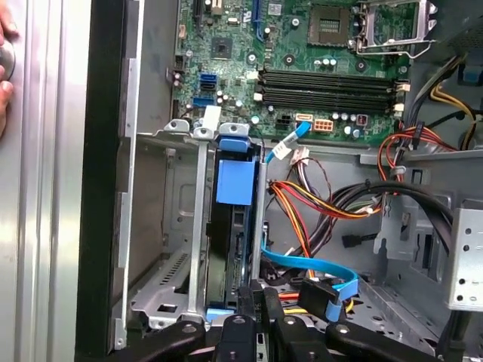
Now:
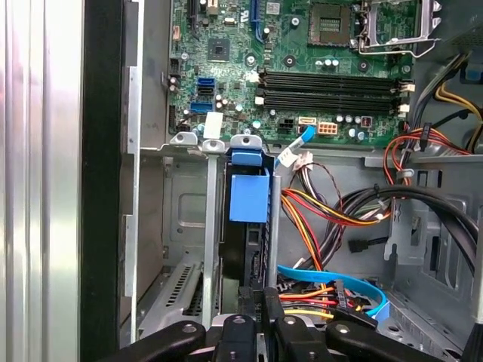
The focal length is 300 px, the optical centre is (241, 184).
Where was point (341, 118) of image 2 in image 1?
[337, 116]
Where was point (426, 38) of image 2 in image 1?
[422, 40]
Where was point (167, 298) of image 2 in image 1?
[162, 278]
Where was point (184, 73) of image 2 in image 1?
[188, 69]
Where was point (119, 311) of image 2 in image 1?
[112, 281]
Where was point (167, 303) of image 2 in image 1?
[161, 282]
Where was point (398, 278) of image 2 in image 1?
[390, 274]
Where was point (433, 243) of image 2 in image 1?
[426, 242]
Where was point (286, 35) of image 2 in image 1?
[286, 35]
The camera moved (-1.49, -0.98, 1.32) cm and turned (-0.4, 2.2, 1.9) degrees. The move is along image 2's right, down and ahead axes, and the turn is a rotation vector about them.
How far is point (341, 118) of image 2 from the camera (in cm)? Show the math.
In image 1: (337, 116)
Lens distortion: small
Corrected for the turn = (337, 116) rotated by (0.4, -2.2, -1.9) degrees = (322, 112)
Shift in x = 322 - 341 = -19 px
Pixels from centre = 322 - 241 = 81 px
Depth = (focal length × move right - pixels from centre × move ahead) / shift = (300 × (-1.49) - 81 × 1.32) / (-19) = (-447 - 106.92) / (-19) = -553.92 / (-19) = 29.2 cm
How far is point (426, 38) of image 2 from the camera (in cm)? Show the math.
In image 1: (422, 40)
Lens distortion: small
Corrected for the turn = (422, 40) rotated by (0.4, -2.2, -1.9) degrees = (402, 35)
Shift in x = 402 - 426 = -24 px
Pixels from centre = 402 - 241 = 161 px
Depth = (focal length × move right - pixels from centre × move ahead) / shift = (300 × (-1.49) - 161 × 1.32) / (-24) = (-447 - 212.52) / (-24) = -659.52 / (-24) = 27.5 cm
